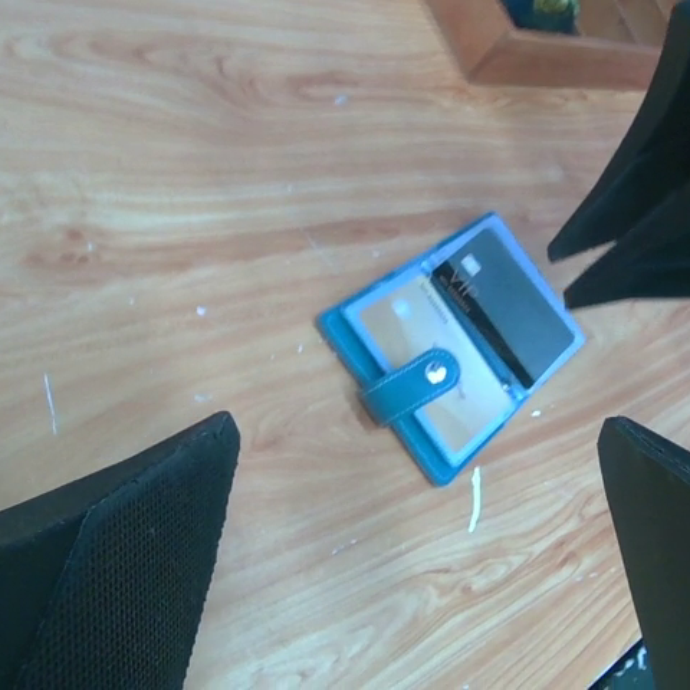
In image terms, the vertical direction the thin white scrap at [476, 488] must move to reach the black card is up.
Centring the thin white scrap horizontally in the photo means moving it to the left.
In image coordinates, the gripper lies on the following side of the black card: left.
